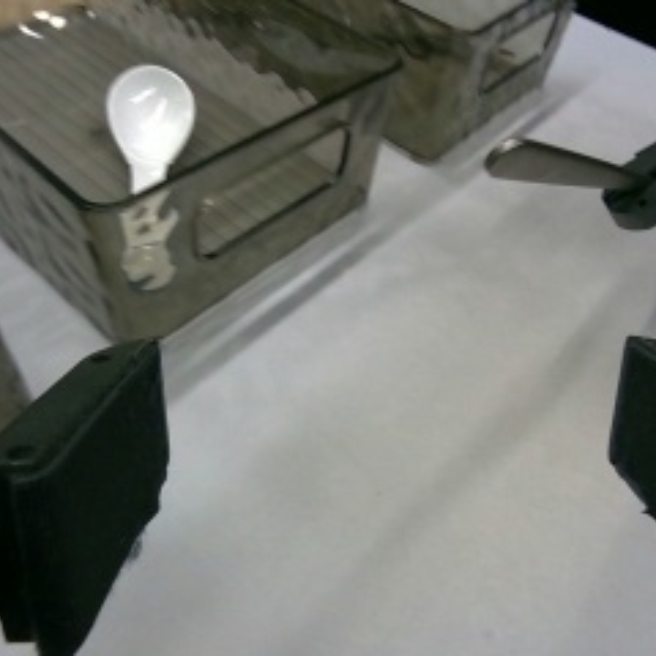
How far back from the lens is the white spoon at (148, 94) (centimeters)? 30.0 centimeters
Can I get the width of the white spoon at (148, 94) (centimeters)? 4.1 centimeters
